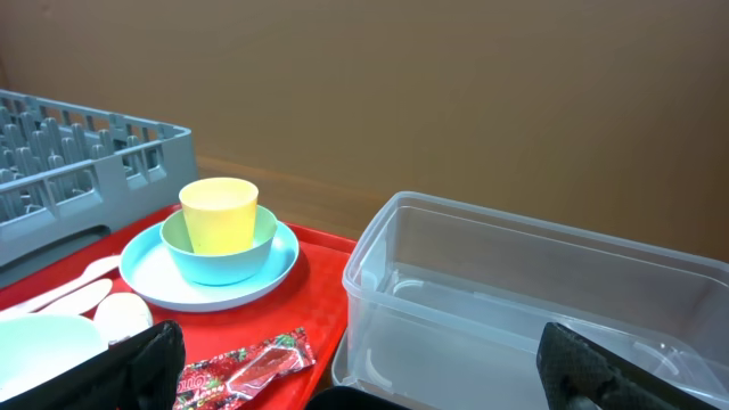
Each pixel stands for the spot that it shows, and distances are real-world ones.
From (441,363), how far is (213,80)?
0.628 m

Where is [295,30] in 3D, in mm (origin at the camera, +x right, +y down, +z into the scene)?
(-106, -281, 595)

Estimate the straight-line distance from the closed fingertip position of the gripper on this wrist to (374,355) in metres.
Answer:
0.218

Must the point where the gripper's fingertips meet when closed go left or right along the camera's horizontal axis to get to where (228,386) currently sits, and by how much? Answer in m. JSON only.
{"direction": "left", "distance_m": 0.099}

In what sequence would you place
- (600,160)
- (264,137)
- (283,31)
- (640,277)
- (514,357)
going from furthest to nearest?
(264,137)
(283,31)
(600,160)
(640,277)
(514,357)

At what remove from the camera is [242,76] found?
65.5 centimetres

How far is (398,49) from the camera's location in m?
0.556

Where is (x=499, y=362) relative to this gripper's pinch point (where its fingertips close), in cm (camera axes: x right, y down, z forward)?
(9.0, 6.8, 14.3)

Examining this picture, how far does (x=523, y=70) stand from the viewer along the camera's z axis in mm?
513

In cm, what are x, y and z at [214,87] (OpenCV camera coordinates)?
(-27.1, -21.6, 68.1)

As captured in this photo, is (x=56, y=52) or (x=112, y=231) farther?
(x=56, y=52)

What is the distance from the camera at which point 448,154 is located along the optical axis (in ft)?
1.937

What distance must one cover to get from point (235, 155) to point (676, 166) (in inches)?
28.02

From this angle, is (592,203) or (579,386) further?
(592,203)

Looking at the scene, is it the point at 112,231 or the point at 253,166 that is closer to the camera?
the point at 112,231

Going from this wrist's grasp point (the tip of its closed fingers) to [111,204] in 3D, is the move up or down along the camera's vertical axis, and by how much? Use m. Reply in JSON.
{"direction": "up", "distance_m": 0.034}

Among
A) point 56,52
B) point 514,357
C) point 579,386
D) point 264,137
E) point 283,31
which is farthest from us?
point 56,52

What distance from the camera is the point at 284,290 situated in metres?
0.389

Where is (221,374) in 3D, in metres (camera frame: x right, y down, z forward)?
(-0.108, 0.132, 0.285)

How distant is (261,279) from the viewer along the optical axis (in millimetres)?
383

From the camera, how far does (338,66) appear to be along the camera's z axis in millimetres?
594

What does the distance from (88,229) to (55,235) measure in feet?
0.112

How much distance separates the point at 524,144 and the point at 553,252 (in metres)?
0.228

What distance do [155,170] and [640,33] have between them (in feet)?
2.082

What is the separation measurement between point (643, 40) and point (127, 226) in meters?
0.673

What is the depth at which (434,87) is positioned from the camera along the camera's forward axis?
560 millimetres

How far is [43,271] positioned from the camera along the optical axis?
0.363m
